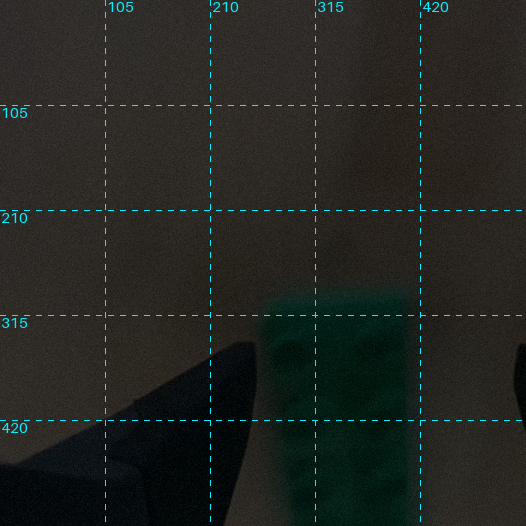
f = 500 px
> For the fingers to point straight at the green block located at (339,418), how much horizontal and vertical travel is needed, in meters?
0.009 left, then 0.015 down
